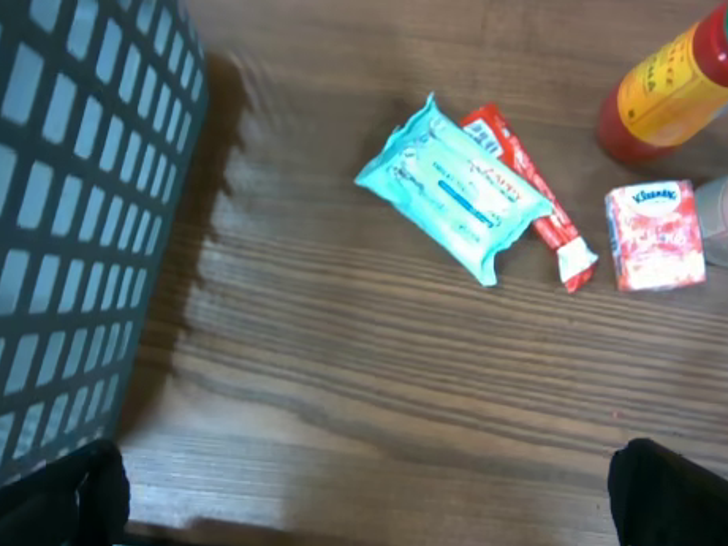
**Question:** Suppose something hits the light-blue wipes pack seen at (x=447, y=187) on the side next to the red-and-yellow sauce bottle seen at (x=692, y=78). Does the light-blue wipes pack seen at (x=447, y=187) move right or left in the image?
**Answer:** left

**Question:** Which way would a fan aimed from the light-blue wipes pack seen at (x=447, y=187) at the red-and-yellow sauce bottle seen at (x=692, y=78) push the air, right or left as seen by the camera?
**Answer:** right

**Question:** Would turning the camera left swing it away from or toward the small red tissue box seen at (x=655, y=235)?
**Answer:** away from

